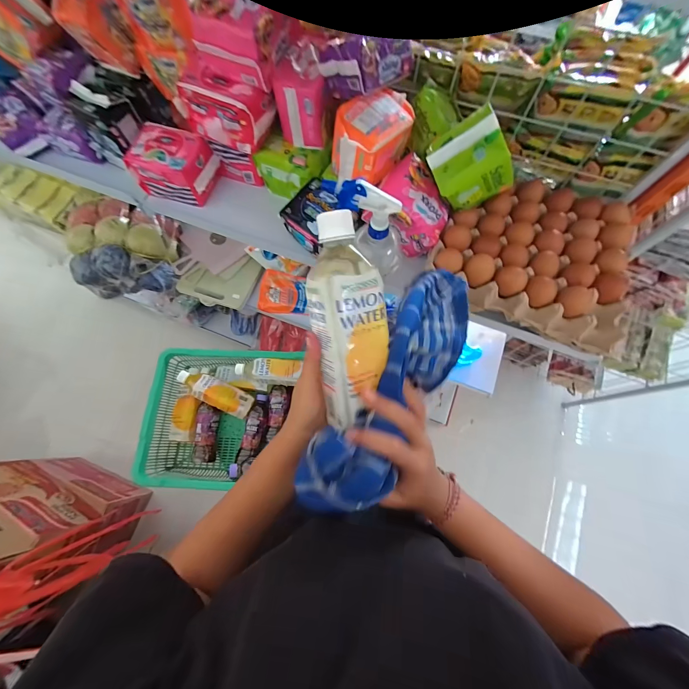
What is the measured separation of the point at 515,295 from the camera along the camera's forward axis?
1.512ft

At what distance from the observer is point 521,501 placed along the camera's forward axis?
138.3 cm

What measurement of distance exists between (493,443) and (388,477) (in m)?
1.264

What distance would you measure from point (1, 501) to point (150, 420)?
50.3 centimetres

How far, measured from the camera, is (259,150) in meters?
0.524

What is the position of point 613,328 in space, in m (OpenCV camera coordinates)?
(0.398, -0.023, 0.451)

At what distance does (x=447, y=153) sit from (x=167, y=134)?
47.6 cm

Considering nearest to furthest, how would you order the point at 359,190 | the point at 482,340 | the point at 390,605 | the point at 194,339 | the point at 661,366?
the point at 390,605, the point at 359,190, the point at 482,340, the point at 661,366, the point at 194,339

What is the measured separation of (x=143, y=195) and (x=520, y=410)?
1483mm

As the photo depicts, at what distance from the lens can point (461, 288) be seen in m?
0.315

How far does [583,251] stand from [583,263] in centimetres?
2.2

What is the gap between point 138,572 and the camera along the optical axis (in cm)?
25.6

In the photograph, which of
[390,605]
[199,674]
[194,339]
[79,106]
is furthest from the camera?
[194,339]

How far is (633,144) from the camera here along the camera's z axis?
0.470 meters

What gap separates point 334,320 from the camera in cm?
25.2

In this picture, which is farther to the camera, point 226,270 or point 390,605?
point 226,270

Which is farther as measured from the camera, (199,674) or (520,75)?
(520,75)

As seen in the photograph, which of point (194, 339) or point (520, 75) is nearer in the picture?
point (520, 75)

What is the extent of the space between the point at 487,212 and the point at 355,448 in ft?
1.510

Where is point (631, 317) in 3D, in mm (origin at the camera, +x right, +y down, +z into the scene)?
(829, -77, 881)

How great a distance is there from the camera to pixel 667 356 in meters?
0.875

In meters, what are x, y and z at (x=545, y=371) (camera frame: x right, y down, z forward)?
(0.802, 0.108, 1.220)

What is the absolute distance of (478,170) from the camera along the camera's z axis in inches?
15.88
